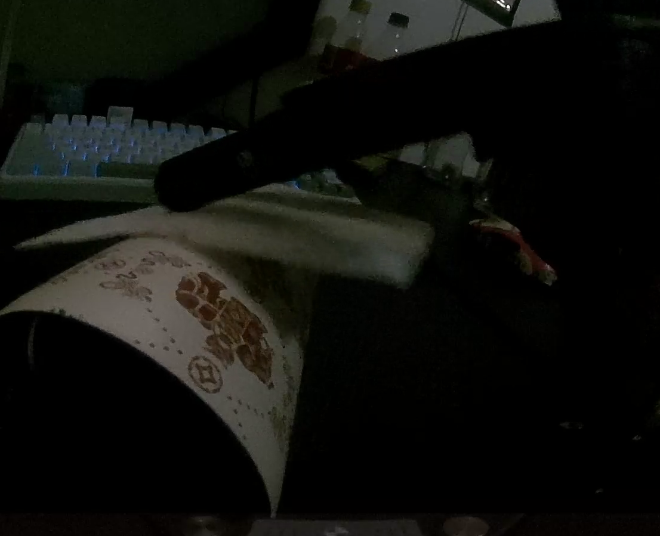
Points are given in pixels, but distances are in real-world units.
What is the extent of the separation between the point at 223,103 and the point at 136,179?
1.061 feet

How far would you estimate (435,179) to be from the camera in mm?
718

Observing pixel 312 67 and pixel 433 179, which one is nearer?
pixel 312 67

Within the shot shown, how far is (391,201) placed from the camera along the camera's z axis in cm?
50.9

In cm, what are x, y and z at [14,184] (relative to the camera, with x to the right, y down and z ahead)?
(-22.1, -6.2, 25.1)

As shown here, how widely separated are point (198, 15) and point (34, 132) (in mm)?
297

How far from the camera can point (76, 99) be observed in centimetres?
38.8

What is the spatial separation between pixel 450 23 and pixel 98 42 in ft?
1.850

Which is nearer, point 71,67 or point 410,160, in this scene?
point 71,67

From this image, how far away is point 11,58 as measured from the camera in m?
0.402

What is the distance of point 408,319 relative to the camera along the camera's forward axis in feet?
0.927

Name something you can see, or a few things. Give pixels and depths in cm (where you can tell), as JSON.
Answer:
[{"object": "white paper container", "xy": [219, 331]}, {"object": "backlit keyboard", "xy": [100, 147], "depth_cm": 32.0}, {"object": "crumpled wrapper", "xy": [521, 248]}, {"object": "white cloth", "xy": [315, 236]}]

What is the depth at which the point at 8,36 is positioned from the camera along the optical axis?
30.2 cm

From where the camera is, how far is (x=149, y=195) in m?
0.311

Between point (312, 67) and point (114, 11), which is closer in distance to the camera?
point (114, 11)

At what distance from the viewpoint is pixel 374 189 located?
1.754 ft

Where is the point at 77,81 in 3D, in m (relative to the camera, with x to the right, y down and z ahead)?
(-0.323, -0.243, 0.469)

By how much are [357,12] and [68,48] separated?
15.47 inches
